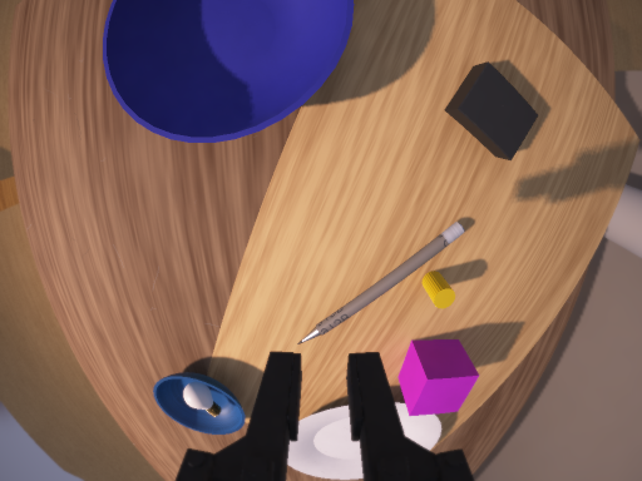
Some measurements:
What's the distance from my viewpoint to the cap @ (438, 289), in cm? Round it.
18 cm
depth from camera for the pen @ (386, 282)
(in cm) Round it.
20 cm
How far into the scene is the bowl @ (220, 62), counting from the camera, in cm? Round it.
15 cm
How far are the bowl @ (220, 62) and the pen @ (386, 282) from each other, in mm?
176 mm
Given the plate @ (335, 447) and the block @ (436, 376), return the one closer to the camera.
the block
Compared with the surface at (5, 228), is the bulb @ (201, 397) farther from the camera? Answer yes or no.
no
